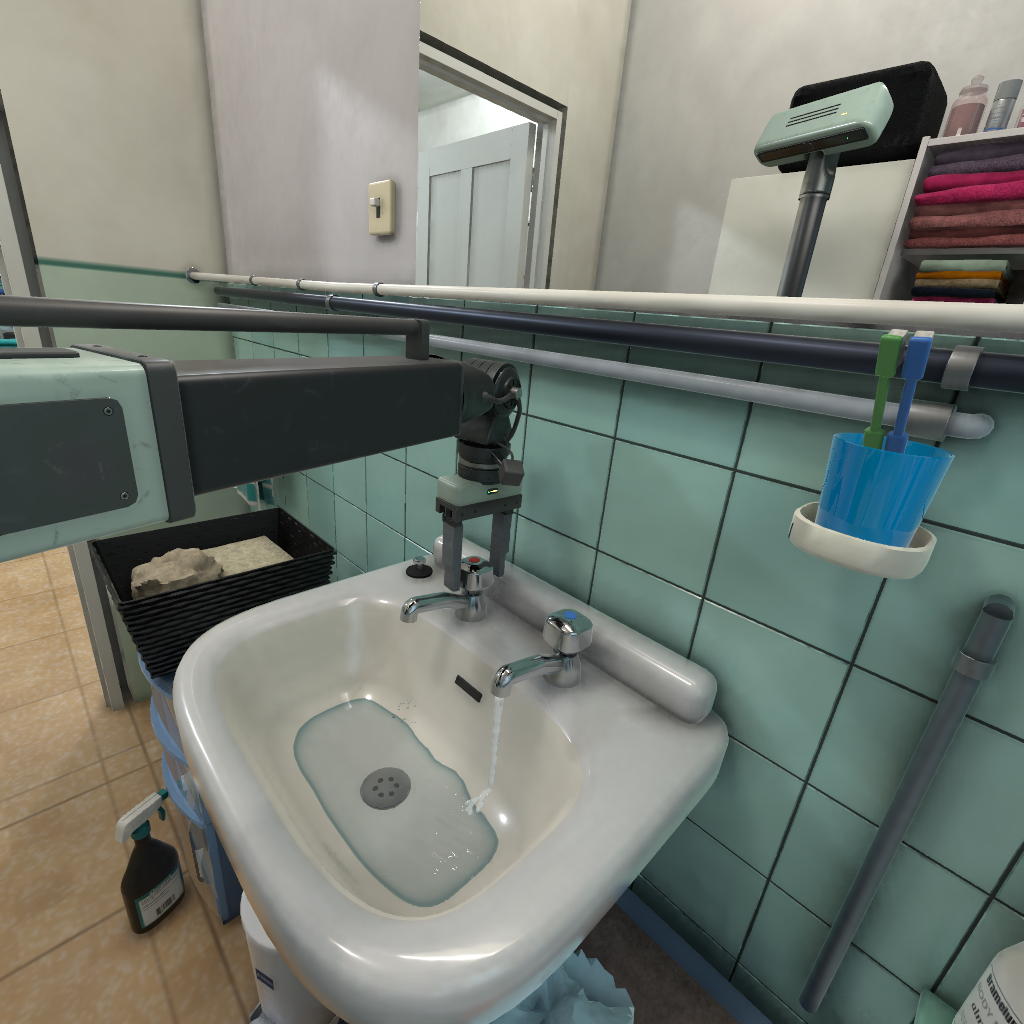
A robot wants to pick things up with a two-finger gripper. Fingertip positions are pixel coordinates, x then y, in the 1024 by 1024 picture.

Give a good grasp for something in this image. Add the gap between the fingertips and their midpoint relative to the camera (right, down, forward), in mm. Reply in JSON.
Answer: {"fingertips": [[401, 570], [436, 572]], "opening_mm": 58, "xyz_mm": [-152, 97, 844]}

